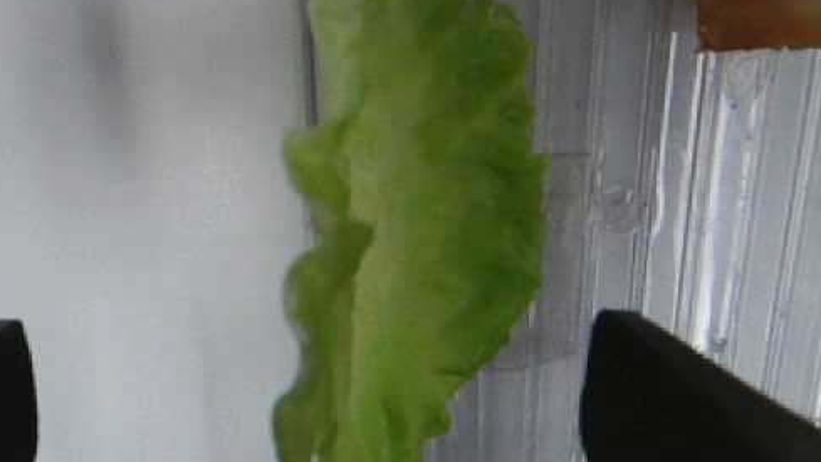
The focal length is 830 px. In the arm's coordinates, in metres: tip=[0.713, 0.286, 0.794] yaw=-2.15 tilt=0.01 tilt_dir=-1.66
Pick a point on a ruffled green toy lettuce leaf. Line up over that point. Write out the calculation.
Ruffled green toy lettuce leaf: at (420, 278)
Where the gripper would land: (301, 201)
Offset right in the picture: about 0.024 m
Offset up in the picture: about -0.009 m
Picture right, in the arm's axes = (cos(yaw), sin(yaw)) = (cos(-2.15), sin(-2.15)) = (-0.547, -0.837)
Picture up, in the arm's axes = (-sin(yaw), cos(yaw)) = (0.837, -0.547)
Move = offset right * picture right + offset up * picture up = 0.024 * (-0.547, -0.837) + (-0.009) * (0.837, -0.547) = (-0.021, -0.015) m
Goal = tip + move = (0.713, 0.286) + (-0.021, -0.015) = (0.692, 0.271) m
Distance to move = sqrt((-0.021)^2 + (-0.015)^2) = 0.026 m
Lined up before the move (within 0.02 m)? 0.026 >= 0.02, so no
